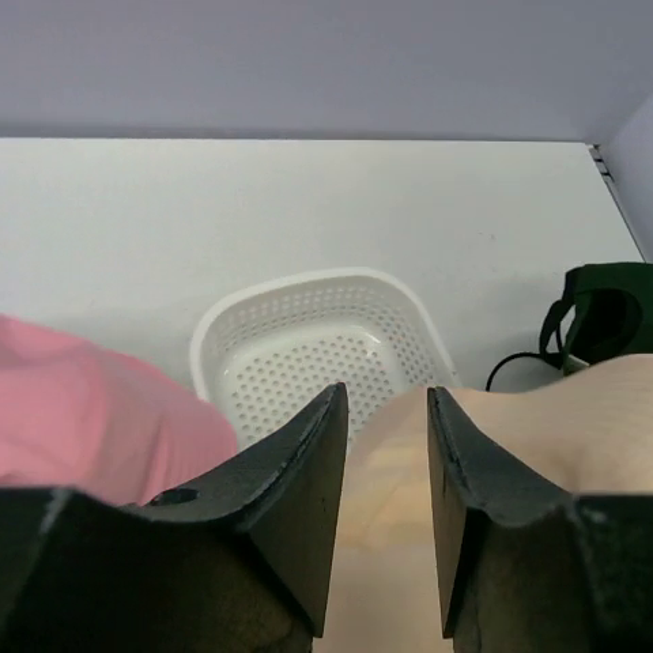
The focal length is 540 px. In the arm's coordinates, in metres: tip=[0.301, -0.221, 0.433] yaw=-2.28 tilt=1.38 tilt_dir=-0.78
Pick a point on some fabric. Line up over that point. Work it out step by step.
Fabric: at (76, 414)
Going straight down, the gripper lands at: (259, 543)
Gap right in the image ≈ -0.123 m
Gap up in the image ≈ 0.038 m
Image right, in the arm's axes = (cos(yaw), sin(yaw)) = (cos(-2.28), sin(-2.28)) = (-0.651, -0.759)
Image up, in the arm's axes = (-sin(yaw), cos(yaw)) = (0.759, -0.651)
Move = gap right × image right + gap up × image up = -0.123 × (-0.651, -0.759) + 0.038 × (0.759, -0.651) = (0.109, 0.069) m
Goal = tip + move = (0.301, -0.221) + (0.109, 0.069) = (0.410, -0.152) m
Distance to move = √(0.109² + 0.069²) = 0.129 m
Lined up already (within 0.02 m)? 0.129 ≥ 0.02, so no
